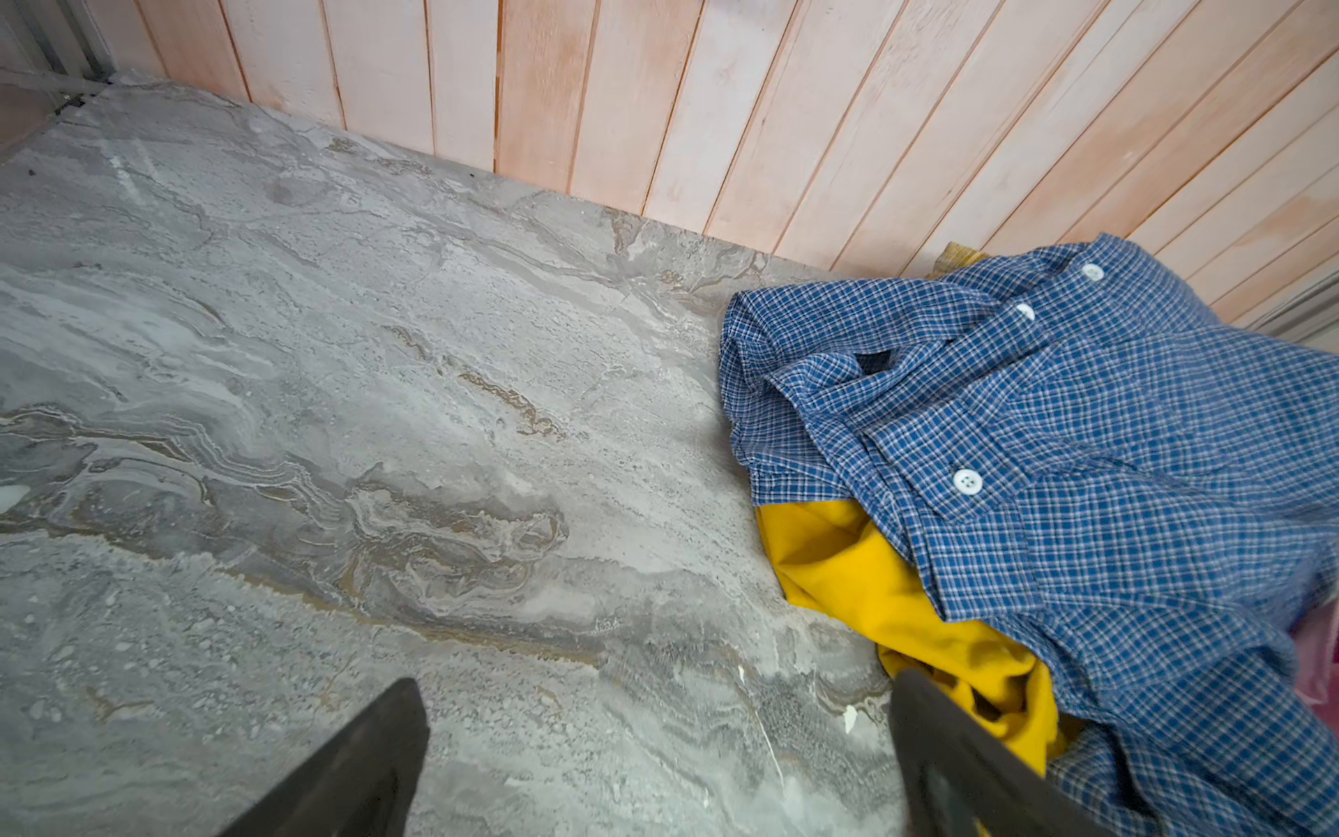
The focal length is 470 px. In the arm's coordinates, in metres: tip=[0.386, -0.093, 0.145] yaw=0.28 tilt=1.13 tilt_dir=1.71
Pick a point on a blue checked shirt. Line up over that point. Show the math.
Blue checked shirt: at (1081, 446)
Spot straight below the gripper: (561, 758)
Gap right in the image ≈ 0.232 m
Gap up in the image ≈ 0.117 m
Image right, in the arm's axes = (cos(yaw), sin(yaw)) = (cos(0.28), sin(0.28)) = (0.961, 0.276)
Image up, in the arm's axes = (-sin(yaw), cos(yaw)) = (-0.276, 0.961)
Move = gap right * image right + gap up * image up = 0.232 * (0.961, 0.276) + 0.117 * (-0.276, 0.961) = (0.191, 0.176) m
Target = tip + move = (0.386, -0.093) + (0.191, 0.176) = (0.577, 0.083) m
Length of the move = sqrt(0.191^2 + 0.176^2) = 0.260 m
Already lined up (within 0.02 m)? 0.260 >= 0.02, so no
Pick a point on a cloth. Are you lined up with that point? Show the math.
Cloth: at (839, 568)
Spot straight below the gripper: (561, 758)
Gap right in the image ≈ 0.124 m
Gap up in the image ≈ 0.073 m
Image right, in the arm's axes = (cos(yaw), sin(yaw)) = (cos(0.28), sin(0.28)) = (0.961, 0.276)
Image up, in the arm's axes = (-sin(yaw), cos(yaw)) = (-0.276, 0.961)
Move = gap right * image right + gap up * image up = 0.124 * (0.961, 0.276) + 0.073 * (-0.276, 0.961) = (0.099, 0.104) m
Target = tip + move = (0.386, -0.093) + (0.099, 0.104) = (0.485, 0.011) m
Length of the move = sqrt(0.099^2 + 0.104^2) = 0.144 m
Lined up (within 0.02 m)? 0.144 >= 0.02, so no
